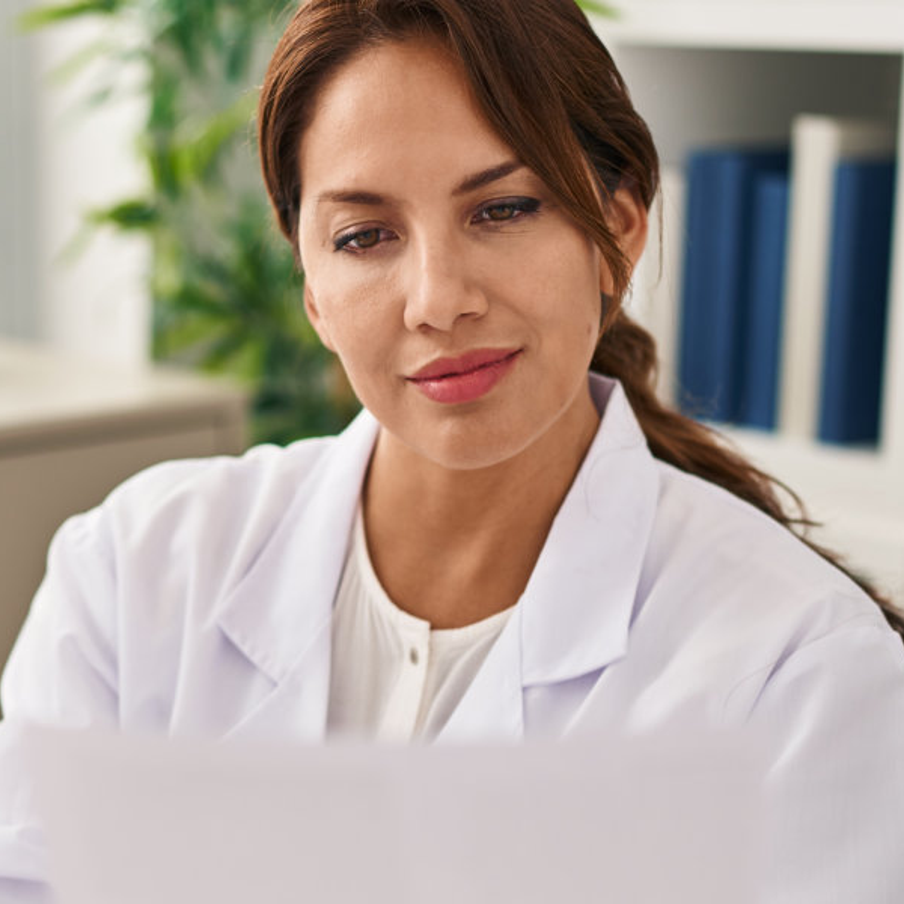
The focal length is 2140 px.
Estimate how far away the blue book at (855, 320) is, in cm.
194.6
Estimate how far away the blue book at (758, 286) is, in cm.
203.9
